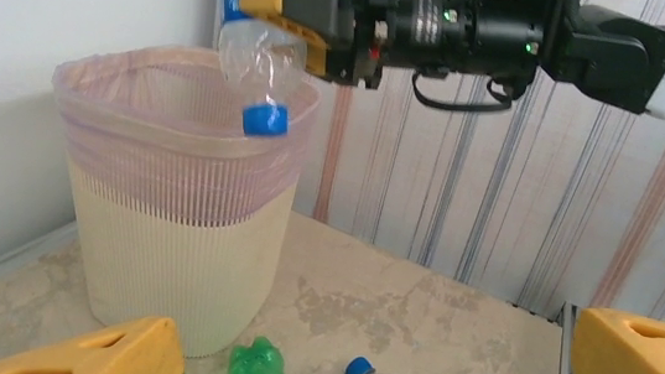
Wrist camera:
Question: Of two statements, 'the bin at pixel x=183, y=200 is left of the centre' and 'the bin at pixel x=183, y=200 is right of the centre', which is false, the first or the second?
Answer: the second

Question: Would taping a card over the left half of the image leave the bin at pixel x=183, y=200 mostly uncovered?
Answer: no

